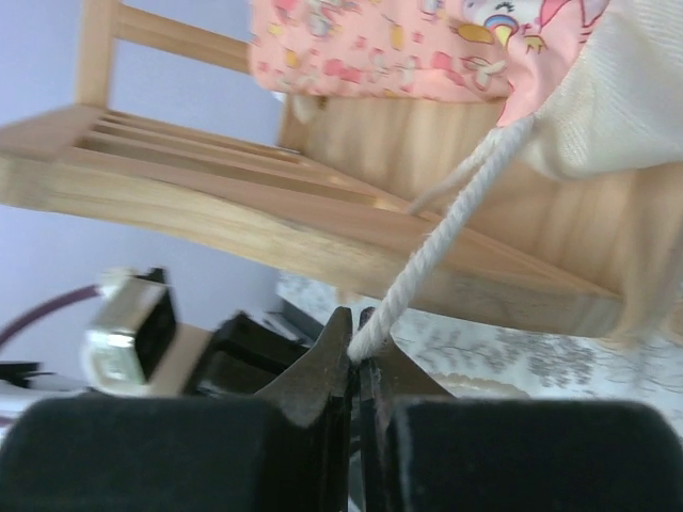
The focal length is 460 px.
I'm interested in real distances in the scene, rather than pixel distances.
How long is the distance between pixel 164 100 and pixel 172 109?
1.6cm

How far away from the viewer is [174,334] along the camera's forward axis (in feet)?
0.871

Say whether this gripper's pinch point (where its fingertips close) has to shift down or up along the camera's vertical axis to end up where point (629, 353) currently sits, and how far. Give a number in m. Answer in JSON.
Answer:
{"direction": "down", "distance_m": 0.034}

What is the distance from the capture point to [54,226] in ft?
2.332

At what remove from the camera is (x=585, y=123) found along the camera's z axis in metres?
0.125

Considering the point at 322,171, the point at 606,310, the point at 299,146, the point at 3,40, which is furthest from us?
the point at 3,40

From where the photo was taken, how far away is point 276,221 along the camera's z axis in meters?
0.136

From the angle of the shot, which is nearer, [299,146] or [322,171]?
[322,171]

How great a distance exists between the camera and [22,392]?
0.432 meters

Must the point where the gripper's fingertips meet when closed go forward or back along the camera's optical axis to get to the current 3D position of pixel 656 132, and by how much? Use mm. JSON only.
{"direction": "back", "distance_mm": 35}

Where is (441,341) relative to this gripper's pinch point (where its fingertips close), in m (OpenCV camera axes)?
(0.081, 0.054, 0.246)

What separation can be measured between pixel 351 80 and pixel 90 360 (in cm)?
24.6

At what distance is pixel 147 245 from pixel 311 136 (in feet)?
1.463

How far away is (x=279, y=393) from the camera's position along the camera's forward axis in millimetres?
79

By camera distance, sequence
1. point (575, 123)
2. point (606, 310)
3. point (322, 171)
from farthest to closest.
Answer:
1. point (322, 171)
2. point (606, 310)
3. point (575, 123)

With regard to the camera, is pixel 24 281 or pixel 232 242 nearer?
pixel 232 242

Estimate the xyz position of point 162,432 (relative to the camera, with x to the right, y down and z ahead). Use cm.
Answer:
(-1.3, 1.2, 3.3)

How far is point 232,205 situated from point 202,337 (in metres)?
0.156

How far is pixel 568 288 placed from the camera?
14.3 centimetres

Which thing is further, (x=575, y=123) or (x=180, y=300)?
(x=180, y=300)

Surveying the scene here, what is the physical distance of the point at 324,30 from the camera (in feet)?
1.103

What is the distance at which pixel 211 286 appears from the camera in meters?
0.820

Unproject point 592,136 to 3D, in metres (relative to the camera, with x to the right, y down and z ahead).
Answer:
(0.070, -0.033, 0.125)

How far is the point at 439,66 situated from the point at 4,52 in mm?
693

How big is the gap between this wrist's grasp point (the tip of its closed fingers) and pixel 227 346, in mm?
134

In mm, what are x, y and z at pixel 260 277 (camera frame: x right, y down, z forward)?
(-147, 40, 856)

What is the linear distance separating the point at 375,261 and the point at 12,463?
0.104 metres
